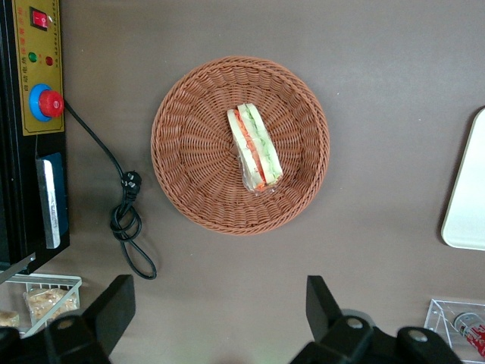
Would the jaws have to travel up or down in the wrist-cam image to be aimed directly at the sandwich @ <255, 147>?
up
need to line the fingers up with the sandwich @ <255, 147>, which way, left or right?
right
